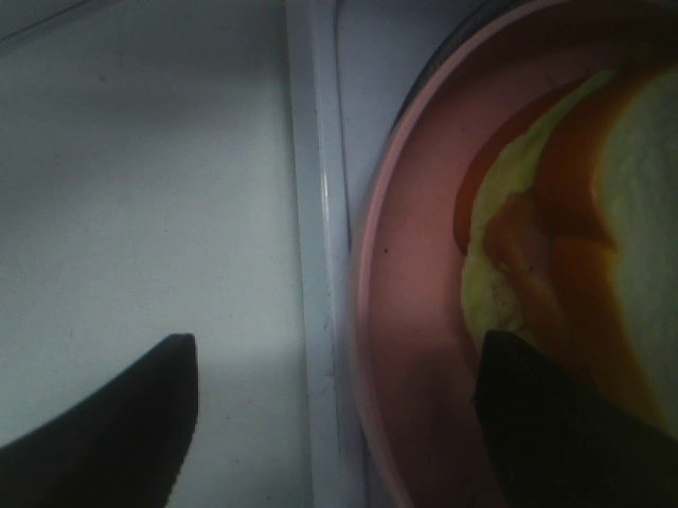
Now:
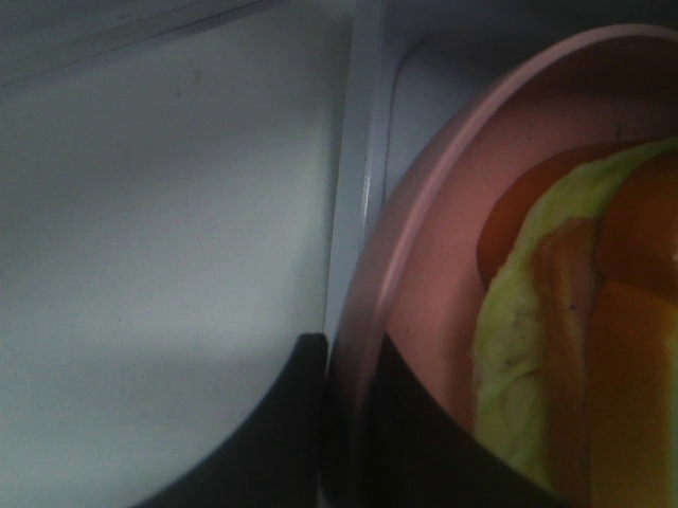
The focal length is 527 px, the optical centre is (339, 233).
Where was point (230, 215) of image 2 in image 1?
[181, 203]
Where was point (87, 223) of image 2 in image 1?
[18, 234]
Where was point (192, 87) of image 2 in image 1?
[116, 68]
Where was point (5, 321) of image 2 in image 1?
out of view
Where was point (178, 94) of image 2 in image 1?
[102, 78]
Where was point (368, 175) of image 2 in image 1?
[321, 130]
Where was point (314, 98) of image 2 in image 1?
[256, 64]
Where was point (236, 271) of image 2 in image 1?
[198, 263]
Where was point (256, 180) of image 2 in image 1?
[205, 161]
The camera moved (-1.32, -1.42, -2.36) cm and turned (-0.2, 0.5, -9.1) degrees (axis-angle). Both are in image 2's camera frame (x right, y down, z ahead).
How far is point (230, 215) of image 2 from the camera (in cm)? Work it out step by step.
In image 1: (181, 203)
Lens distortion: small
Without the rotation = (181, 203) rotated by (0.2, -0.5, 9.1) degrees = (183, 176)
Shift in x = 183 - 230 = -47 px
Pixels from centre = 183 - 339 = -156 px
Depth = (focal length * move right - pixels from centre * move ahead) / shift = (527 * (-1.32) - (-156) * (-2.36)) / (-47) = (-695.64 - 368.16) / (-47) = -1063.8 / (-47) = 22.6 cm
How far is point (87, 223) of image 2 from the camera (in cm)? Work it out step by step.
In image 1: (18, 234)
Lens distortion: small
Without the rotation = (18, 234) rotated by (0.2, -0.5, 9.1) degrees = (16, 181)
Shift in x = 16 - 87 = -71 px
Pixels from centre = 16 - 339 = -323 px
Depth = (focal length * move right - pixels from centre * move ahead) / shift = (527 * (-1.32) - (-323) * (-2.36)) / (-71) = (-695.64 - 762.28) / (-71) = -1457.92 / (-71) = 20.5 cm
